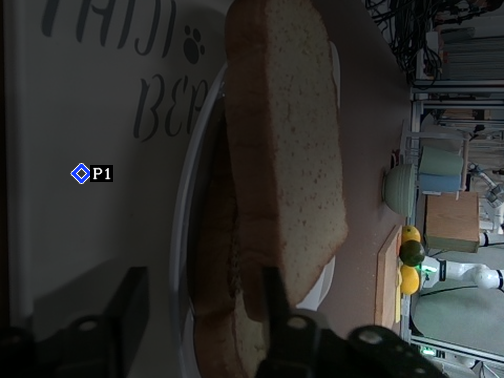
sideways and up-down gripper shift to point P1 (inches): left: 1.8; up: 1.9
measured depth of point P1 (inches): 6.1
